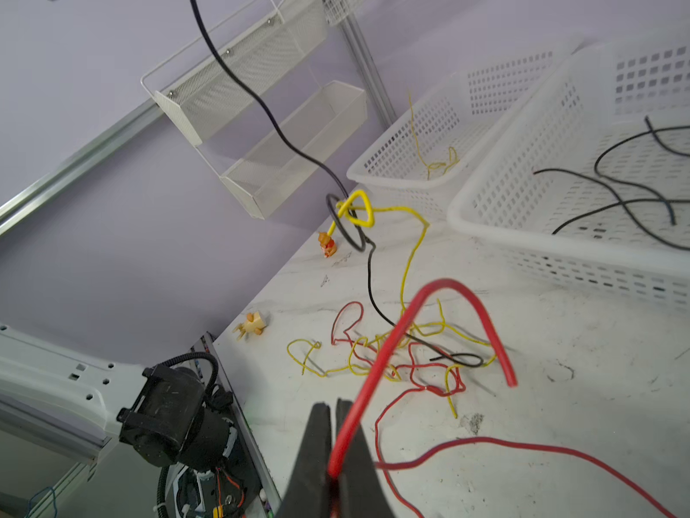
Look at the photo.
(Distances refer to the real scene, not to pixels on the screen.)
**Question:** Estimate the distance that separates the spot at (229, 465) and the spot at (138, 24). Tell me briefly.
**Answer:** ~68.9cm

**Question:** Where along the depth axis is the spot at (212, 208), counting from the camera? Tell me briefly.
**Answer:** Its depth is about 62.5cm.

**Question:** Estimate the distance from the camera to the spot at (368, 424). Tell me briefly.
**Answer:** The spot at (368, 424) sits about 33.0cm away.

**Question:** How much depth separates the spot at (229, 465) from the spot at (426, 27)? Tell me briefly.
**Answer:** My estimate is 23.3cm.

